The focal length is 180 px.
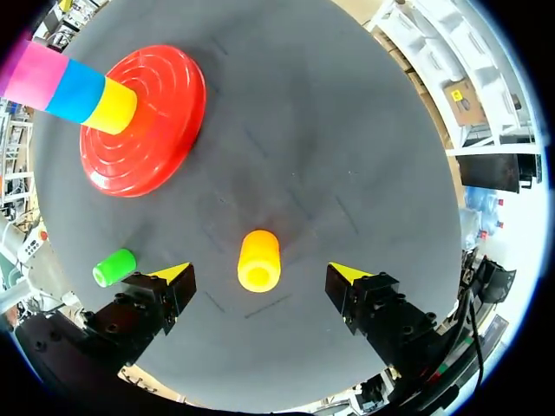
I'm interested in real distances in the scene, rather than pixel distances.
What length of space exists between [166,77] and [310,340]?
322mm

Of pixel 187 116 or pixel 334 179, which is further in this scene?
pixel 334 179

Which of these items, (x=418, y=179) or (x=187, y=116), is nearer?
(x=187, y=116)

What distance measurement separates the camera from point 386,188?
152mm

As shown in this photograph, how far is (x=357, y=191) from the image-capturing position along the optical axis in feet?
0.503

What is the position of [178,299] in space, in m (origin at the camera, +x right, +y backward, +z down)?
(-0.046, -0.078, 0.051)

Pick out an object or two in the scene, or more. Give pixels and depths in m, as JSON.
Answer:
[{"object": "orange cylinder", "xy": [258, 261], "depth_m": 0.110}]

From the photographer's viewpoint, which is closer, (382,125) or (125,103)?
(125,103)

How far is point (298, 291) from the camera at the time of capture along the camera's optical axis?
0.166 metres

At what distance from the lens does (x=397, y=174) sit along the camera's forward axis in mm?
151

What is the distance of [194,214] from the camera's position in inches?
6.20

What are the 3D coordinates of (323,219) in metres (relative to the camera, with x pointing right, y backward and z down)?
(0.050, -0.157, 0.015)

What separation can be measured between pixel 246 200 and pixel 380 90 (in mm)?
182

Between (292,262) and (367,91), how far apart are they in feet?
0.614

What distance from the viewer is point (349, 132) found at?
0.147 metres

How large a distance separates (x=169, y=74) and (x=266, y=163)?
0.126m

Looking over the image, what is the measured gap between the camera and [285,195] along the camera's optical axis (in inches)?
6.10

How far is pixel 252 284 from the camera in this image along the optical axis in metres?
0.110
